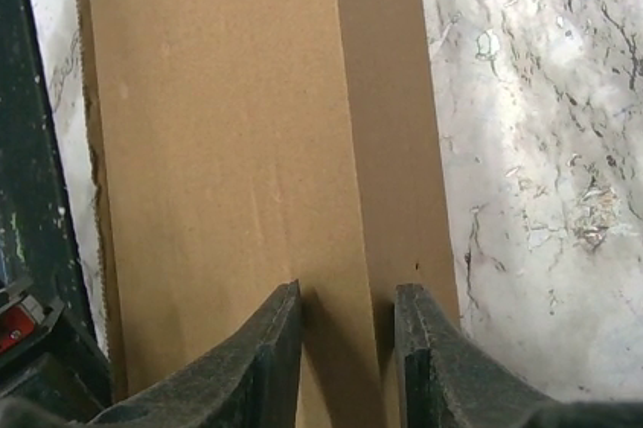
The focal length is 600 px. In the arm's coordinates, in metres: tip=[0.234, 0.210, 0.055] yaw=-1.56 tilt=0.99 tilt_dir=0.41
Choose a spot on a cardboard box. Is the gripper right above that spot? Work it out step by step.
Cardboard box: at (264, 140)
Spot straight below the gripper: (350, 294)
Gap right in the image ≈ -0.022 m
Gap up in the image ≈ 0.039 m
Image right, in the arm's axes = (cos(yaw), sin(yaw)) = (cos(-1.56), sin(-1.56)) = (0.011, -1.000)
Image up, in the arm's axes = (-sin(yaw), cos(yaw)) = (1.000, 0.011)
Move = gap right × image right + gap up × image up = -0.022 × (0.011, -1.000) + 0.039 × (1.000, 0.011) = (0.039, 0.022) m
New position = tip + move = (0.234, 0.210) + (0.039, 0.022) = (0.273, 0.232) m
Length of the move = √(0.039² + 0.022²) = 0.045 m
Lined up (within 0.02 m)? 0.045 ≥ 0.02, so no
